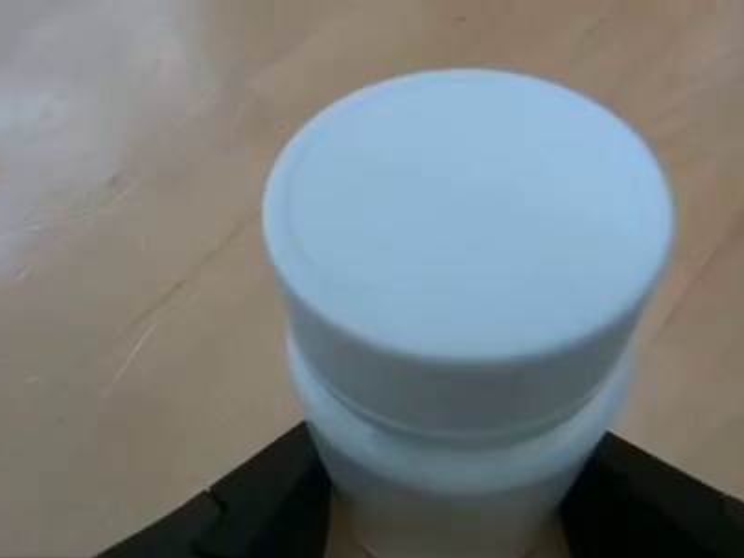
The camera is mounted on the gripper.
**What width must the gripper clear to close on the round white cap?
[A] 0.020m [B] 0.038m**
[B]

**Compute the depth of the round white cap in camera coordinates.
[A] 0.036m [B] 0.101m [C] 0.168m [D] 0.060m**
[D]

